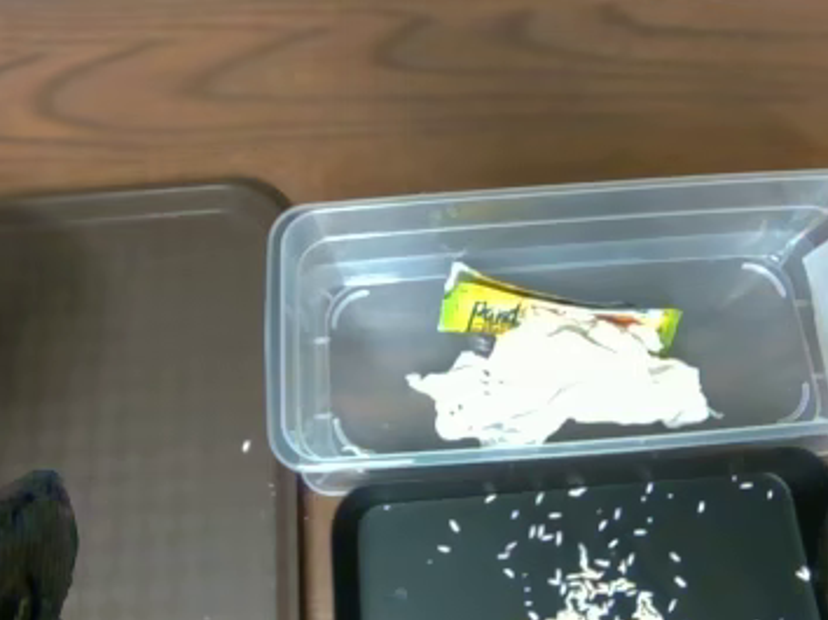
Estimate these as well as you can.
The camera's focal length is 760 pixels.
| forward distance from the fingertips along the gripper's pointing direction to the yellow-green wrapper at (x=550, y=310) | 32.0 centimetres |
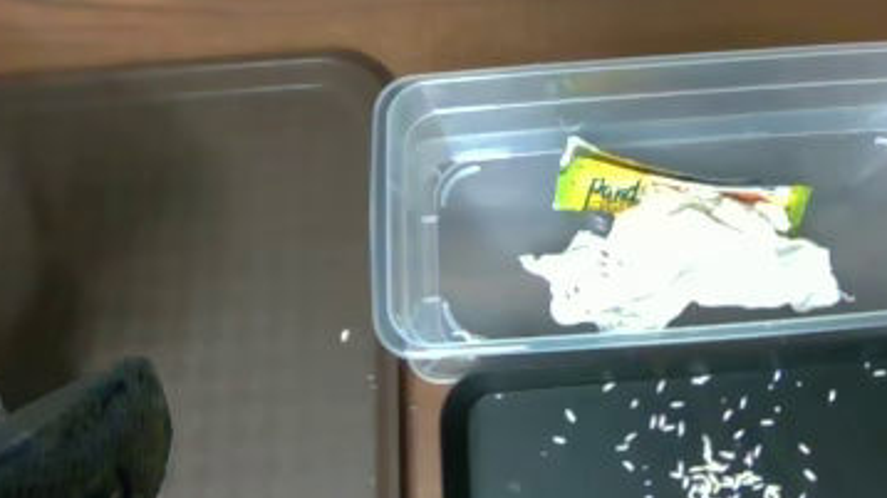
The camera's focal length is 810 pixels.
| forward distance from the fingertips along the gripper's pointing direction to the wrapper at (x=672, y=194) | 31.7 centimetres |
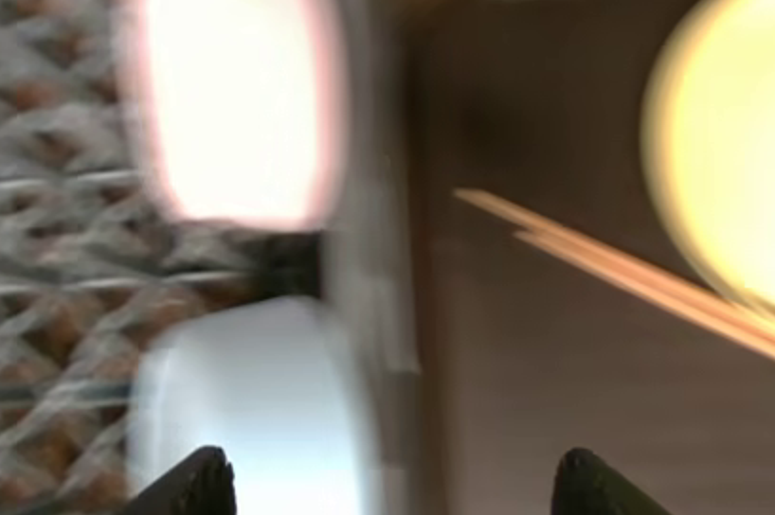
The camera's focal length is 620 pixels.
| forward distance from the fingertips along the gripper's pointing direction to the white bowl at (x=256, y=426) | 7.1 centimetres |
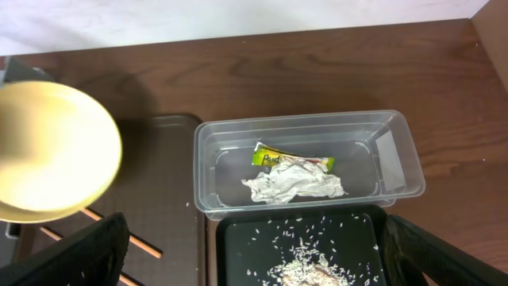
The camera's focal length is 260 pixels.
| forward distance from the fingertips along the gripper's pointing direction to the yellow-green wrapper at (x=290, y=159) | 31.9 centimetres |
